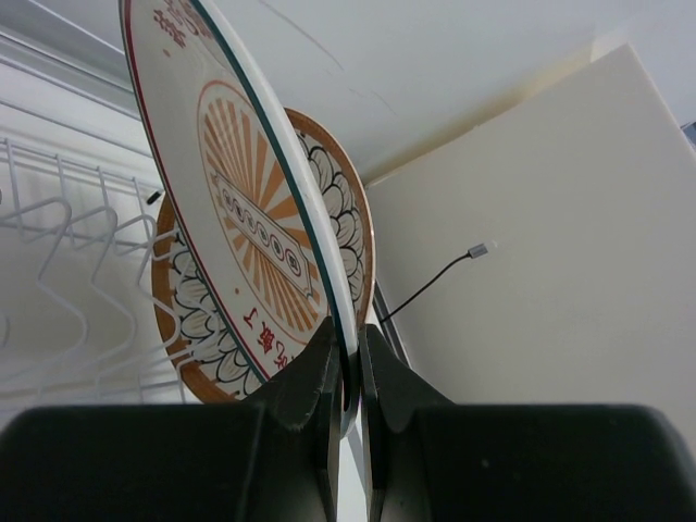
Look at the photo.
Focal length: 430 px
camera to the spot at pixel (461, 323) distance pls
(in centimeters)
86.1 cm
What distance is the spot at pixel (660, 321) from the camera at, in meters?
0.704 m
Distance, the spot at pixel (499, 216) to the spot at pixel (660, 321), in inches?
12.7 in
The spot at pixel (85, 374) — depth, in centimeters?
27.4 cm
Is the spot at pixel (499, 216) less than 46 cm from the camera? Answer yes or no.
No
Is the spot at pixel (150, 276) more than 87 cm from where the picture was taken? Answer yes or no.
No
